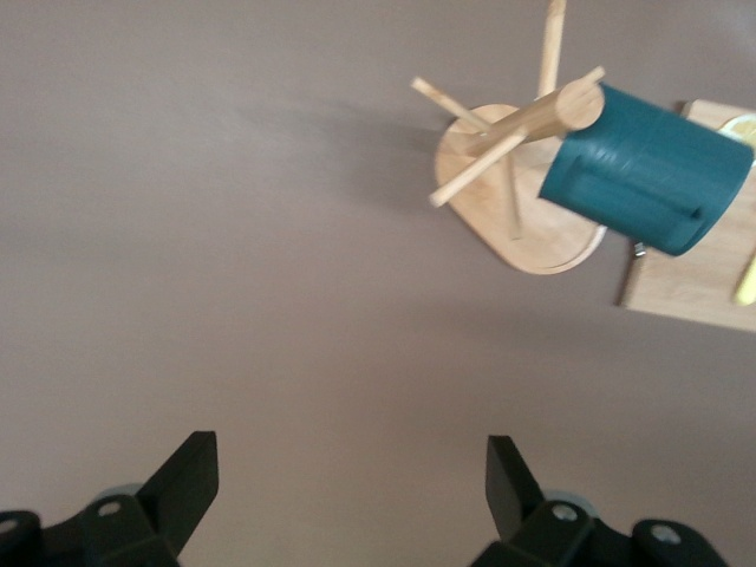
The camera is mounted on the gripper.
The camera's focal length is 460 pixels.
To face the dark teal cup @ (650, 174) head-on, the hand should translate 16.5 cm right and 11.9 cm up.
The remaining forward travel before the fingers are even with the dark teal cup @ (650, 174) is 10.9 cm.
